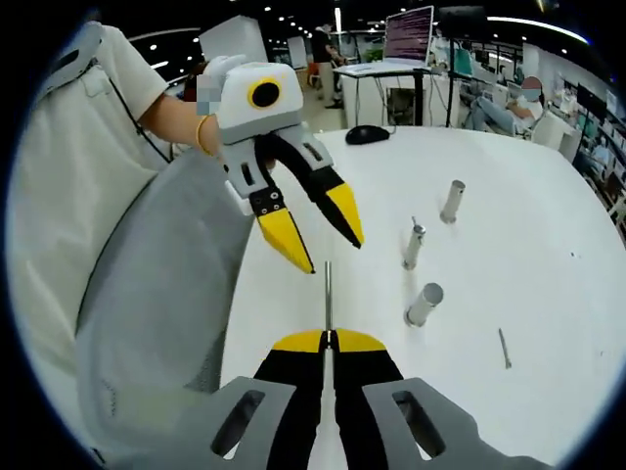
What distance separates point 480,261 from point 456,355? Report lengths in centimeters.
Roughly 12.8cm.
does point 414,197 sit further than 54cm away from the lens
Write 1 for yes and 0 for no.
0
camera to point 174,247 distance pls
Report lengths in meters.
Roughly 0.224m.
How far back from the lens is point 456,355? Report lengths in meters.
Roughly 0.155m.
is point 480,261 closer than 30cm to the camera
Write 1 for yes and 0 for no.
1
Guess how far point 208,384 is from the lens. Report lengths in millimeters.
Roughly 214mm.
